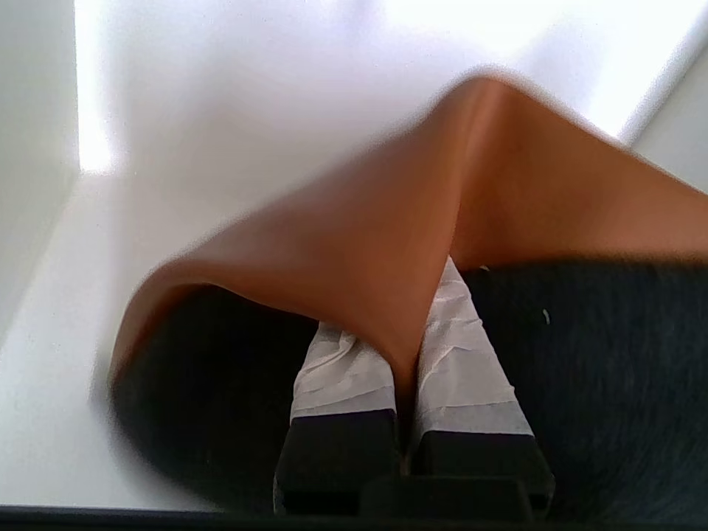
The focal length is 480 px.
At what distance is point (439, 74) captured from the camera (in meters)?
0.56

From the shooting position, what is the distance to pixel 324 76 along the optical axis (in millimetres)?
549

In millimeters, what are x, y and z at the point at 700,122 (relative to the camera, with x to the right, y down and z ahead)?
(441, -182, 616)

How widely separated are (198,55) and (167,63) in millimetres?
35

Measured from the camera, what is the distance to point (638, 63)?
590mm

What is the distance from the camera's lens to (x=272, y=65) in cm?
53.0

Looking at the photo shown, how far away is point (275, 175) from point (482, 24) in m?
0.30

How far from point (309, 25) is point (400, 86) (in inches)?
5.01

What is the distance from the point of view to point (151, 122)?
1.792 feet

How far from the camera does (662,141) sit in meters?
0.65

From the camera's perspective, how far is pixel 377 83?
56.4 cm

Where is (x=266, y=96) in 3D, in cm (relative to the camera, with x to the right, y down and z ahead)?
(-10.1, -19.4, 55.3)

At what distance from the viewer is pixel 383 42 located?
534 mm

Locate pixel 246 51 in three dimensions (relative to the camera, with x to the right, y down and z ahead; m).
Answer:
(-0.116, -0.231, 0.517)

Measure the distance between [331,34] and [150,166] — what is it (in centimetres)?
26.2

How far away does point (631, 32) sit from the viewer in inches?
22.22

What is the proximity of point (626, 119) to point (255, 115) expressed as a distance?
0.48m

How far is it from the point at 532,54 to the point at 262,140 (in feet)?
1.10
